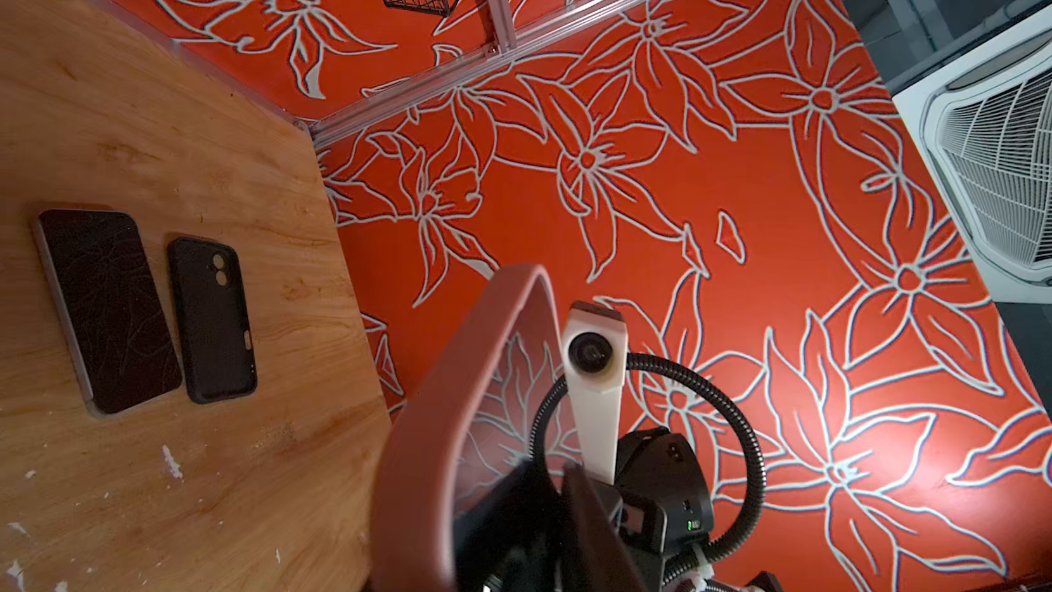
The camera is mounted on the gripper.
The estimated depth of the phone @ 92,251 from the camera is 32.4 centimetres.
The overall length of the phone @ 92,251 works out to 14.6 centimetres.
